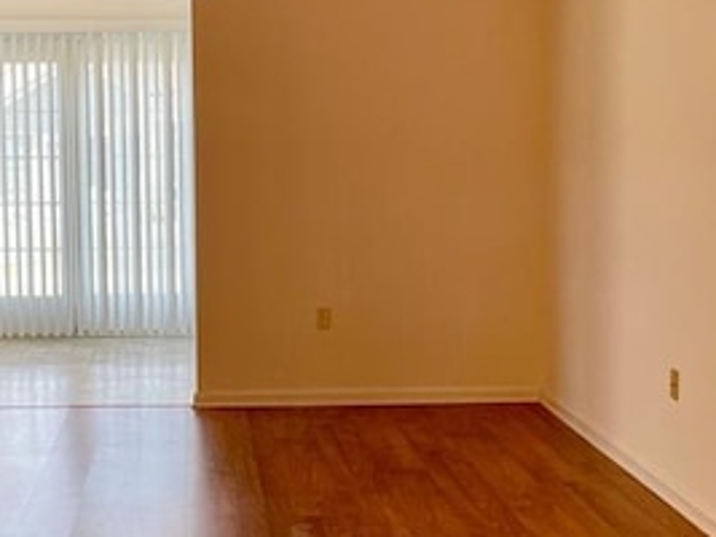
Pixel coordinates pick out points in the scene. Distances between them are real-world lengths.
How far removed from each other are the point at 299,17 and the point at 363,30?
0.31m

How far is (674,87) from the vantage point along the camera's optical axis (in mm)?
3491

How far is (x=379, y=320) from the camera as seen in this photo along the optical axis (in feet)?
15.8

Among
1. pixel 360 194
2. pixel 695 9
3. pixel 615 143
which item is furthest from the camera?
pixel 360 194

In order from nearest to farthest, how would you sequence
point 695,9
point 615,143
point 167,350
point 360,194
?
point 695,9, point 615,143, point 360,194, point 167,350

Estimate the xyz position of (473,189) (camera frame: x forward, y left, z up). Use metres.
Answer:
(4.82, -0.54, 0.38)

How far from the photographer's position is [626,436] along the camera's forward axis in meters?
3.97

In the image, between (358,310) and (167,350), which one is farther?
(167,350)

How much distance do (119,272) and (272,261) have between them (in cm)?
224

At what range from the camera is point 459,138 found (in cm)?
479

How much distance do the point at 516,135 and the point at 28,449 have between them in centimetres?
267

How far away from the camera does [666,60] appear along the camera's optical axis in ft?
11.6

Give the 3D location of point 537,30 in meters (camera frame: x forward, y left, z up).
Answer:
(4.80, -0.84, 1.13)

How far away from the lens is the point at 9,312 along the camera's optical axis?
652 cm

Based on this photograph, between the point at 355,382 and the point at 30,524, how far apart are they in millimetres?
2032

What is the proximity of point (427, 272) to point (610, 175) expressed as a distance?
108 cm

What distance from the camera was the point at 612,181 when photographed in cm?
405

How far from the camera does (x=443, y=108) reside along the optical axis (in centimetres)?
476

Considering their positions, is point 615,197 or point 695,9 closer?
point 695,9

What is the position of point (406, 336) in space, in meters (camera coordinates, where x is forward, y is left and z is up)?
(4.86, -0.22, -0.33)

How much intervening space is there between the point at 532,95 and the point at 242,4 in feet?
4.74

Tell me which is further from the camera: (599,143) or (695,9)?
(599,143)

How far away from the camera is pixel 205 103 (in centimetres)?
456
